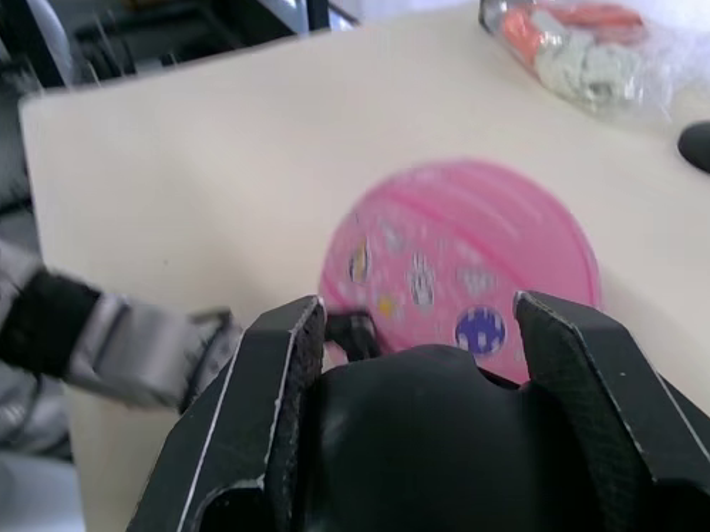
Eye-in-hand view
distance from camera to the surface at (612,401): 0.062 m
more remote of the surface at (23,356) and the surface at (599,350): the surface at (23,356)
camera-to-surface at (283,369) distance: 0.070 m
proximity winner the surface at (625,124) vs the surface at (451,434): the surface at (451,434)
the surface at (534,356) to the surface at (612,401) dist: 0.027 m
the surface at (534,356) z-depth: 0.089 m
